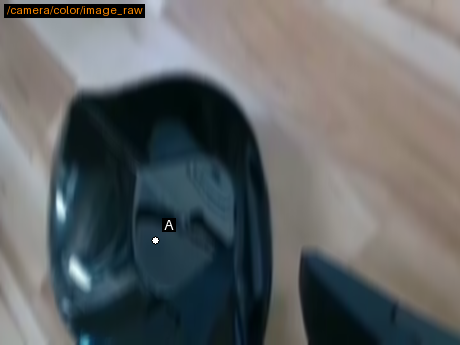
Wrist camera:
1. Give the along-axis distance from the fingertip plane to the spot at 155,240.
3.1 centimetres
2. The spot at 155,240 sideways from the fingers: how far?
3.7 centimetres left
